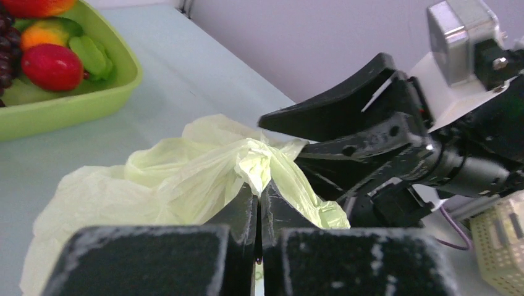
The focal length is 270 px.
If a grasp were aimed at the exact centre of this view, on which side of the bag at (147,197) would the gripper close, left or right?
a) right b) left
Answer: a)
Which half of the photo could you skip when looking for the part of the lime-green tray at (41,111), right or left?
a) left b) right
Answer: b)
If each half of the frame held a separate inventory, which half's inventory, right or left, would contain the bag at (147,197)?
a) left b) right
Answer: a)
